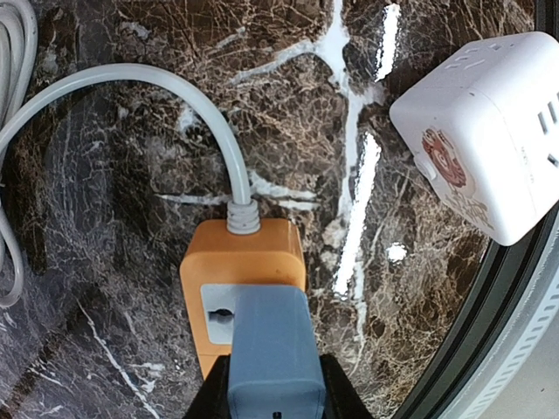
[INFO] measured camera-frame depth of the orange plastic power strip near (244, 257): 106 millimetres
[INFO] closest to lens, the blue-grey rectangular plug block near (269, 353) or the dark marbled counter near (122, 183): The blue-grey rectangular plug block
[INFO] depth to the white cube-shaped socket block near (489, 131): 65 millimetres
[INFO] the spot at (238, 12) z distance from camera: 103 millimetres
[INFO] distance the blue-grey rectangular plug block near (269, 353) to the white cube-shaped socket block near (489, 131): 88 millimetres
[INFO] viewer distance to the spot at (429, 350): 173 millimetres
